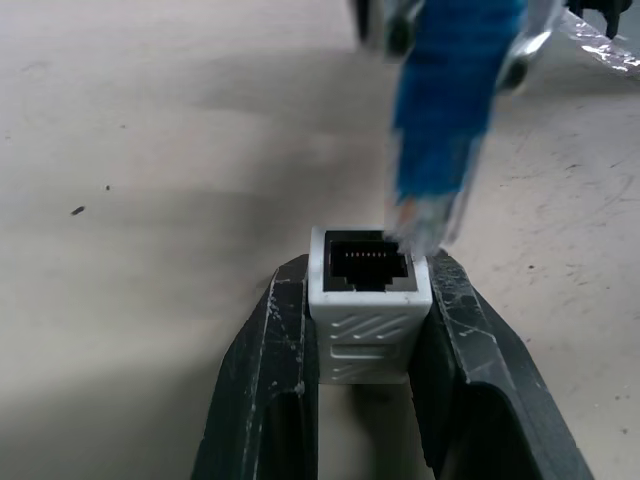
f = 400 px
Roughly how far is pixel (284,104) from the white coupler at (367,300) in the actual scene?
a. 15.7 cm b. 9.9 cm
b.
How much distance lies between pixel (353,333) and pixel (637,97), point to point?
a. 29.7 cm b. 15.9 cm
b.
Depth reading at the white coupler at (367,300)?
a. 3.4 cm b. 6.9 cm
b.
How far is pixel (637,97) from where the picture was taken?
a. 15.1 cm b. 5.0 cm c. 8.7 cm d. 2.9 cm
a.
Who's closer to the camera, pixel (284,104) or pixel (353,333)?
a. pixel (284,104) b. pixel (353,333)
b.
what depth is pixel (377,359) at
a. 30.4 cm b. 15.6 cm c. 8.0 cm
c.
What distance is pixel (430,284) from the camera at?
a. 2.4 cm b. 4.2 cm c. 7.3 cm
c.
